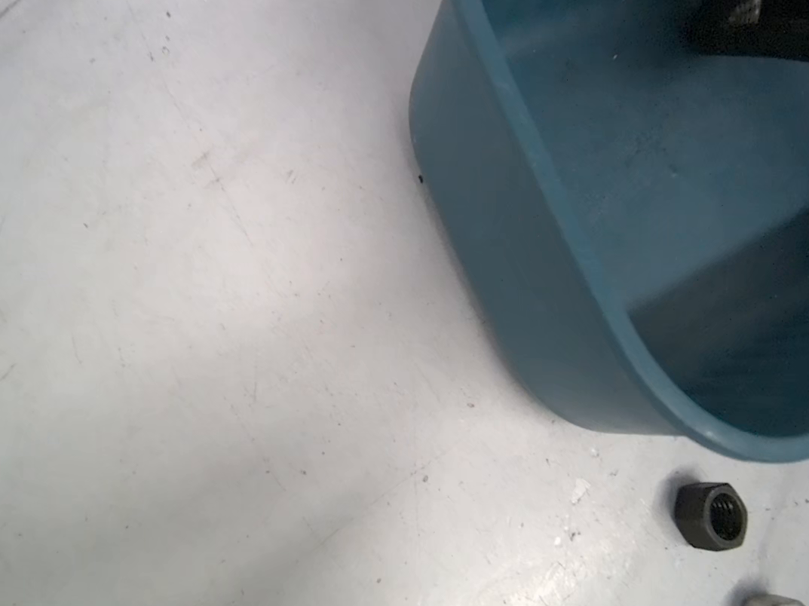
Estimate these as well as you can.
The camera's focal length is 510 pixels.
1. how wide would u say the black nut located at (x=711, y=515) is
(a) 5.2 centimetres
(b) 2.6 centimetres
b
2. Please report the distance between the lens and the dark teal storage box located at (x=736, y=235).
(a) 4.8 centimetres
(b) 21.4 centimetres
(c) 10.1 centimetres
b
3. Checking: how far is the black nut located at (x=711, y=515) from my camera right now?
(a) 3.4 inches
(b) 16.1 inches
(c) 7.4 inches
c
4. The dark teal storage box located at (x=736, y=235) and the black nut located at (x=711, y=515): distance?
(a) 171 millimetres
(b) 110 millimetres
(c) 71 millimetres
b
